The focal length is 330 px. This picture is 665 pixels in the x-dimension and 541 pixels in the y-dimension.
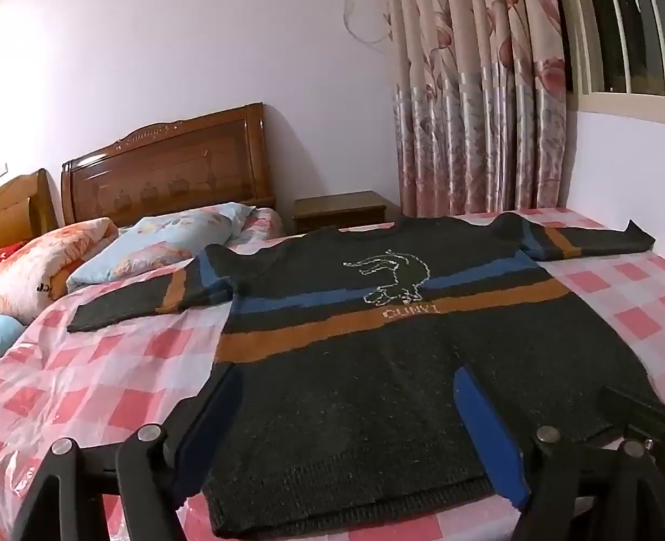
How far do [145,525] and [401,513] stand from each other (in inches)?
6.74

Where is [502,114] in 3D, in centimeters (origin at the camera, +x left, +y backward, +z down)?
(-39.6, -64.8, -36.9)

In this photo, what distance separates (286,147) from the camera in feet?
5.891

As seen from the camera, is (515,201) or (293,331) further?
(515,201)

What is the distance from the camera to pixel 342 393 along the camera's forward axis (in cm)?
25.5

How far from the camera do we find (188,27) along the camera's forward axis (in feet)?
4.789

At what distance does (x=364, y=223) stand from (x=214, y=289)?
4.140 feet

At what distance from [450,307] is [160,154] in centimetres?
188.0

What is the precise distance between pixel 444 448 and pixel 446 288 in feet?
0.731

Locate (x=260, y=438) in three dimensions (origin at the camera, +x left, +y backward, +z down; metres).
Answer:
(0.055, -0.223, 0.125)

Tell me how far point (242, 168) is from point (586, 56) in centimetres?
165.0

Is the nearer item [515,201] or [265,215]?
[515,201]

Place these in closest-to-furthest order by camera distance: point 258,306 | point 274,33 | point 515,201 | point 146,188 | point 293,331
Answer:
point 293,331
point 258,306
point 515,201
point 274,33
point 146,188

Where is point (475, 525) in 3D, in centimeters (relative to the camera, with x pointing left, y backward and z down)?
(-8.4, -14.3, 15.3)

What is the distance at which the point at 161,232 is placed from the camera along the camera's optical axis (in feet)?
3.657

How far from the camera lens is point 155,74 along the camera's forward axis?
1552 millimetres

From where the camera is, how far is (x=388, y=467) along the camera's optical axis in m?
0.189

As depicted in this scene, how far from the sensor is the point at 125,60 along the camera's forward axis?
1.482m

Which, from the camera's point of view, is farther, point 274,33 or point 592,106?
point 274,33

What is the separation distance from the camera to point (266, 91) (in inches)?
65.54

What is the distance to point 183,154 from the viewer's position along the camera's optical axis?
5.502 feet

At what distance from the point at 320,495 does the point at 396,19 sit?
5.798 feet

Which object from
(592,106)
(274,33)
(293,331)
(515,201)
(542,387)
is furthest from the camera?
(274,33)
